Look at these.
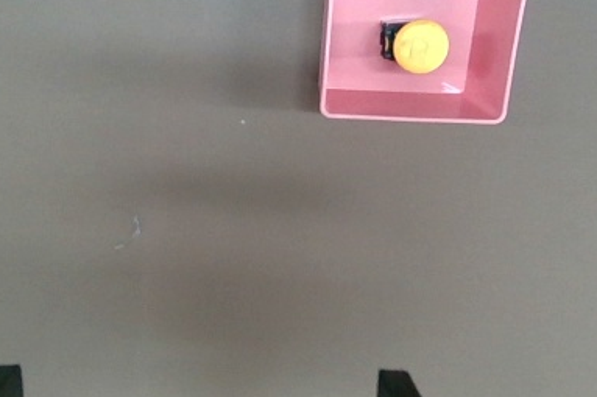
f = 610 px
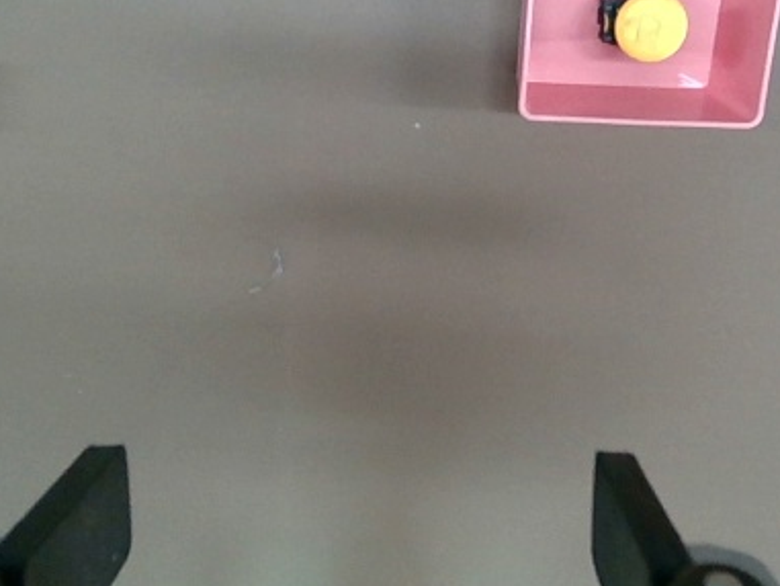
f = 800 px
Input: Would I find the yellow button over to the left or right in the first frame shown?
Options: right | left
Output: right
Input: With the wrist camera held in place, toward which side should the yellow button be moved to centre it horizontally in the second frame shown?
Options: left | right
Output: left
